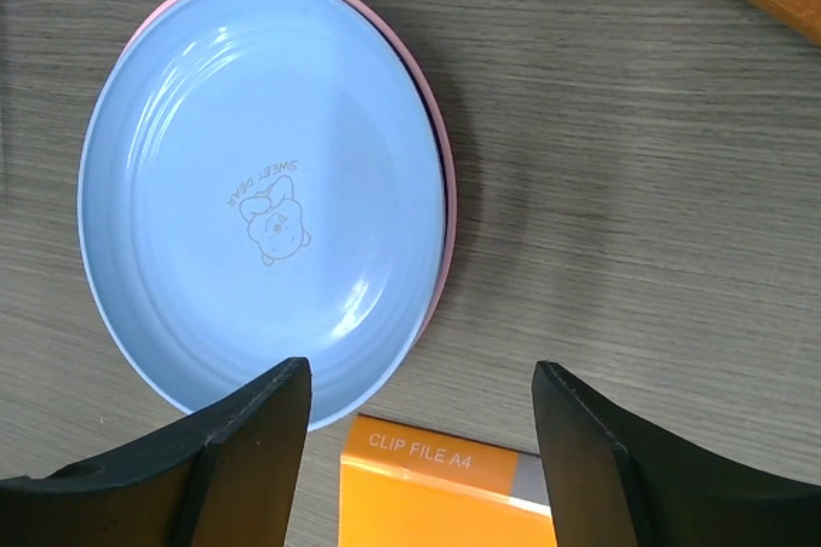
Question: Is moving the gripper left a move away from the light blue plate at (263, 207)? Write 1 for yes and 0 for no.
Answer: 0

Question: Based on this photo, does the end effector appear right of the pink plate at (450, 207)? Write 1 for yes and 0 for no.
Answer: 0

